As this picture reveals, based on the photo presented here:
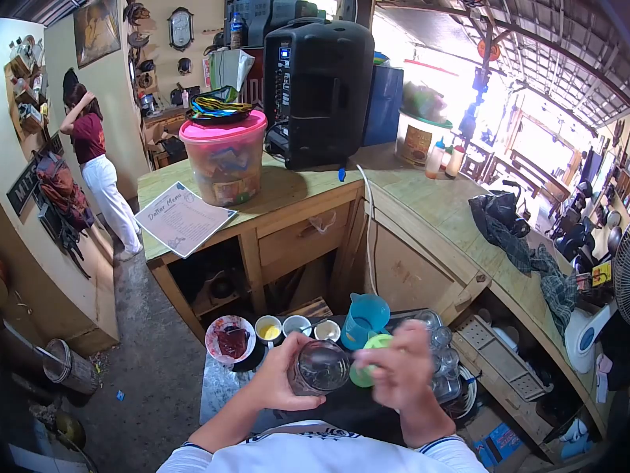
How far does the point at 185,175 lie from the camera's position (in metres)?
0.836

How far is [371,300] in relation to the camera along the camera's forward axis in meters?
0.653

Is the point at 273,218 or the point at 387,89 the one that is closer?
the point at 273,218

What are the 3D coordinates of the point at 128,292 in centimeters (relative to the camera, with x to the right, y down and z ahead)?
(-157.4, 49.3, 157.0)

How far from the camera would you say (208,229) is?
24.47 inches

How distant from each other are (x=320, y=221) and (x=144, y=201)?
2.127ft

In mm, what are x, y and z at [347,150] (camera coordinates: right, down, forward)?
(130, -335, 899)

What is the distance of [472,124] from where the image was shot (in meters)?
3.115

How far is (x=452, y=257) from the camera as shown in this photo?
681mm

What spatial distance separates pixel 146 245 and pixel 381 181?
2.704ft

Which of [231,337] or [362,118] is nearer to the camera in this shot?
[231,337]

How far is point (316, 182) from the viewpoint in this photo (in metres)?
0.832

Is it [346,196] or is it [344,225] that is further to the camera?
[344,225]

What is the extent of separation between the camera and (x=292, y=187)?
0.801m

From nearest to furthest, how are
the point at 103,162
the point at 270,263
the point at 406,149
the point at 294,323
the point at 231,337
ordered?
1. the point at 231,337
2. the point at 294,323
3. the point at 270,263
4. the point at 406,149
5. the point at 103,162

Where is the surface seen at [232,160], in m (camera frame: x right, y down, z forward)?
(-0.224, -0.205, 0.610)

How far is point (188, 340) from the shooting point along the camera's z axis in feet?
4.560

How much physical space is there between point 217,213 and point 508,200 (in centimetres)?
106.7

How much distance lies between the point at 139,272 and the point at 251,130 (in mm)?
1896

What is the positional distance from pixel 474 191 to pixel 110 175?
234.7 centimetres

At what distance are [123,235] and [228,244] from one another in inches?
64.64

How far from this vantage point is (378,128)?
1142mm

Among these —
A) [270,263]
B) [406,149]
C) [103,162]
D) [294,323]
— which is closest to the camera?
[294,323]
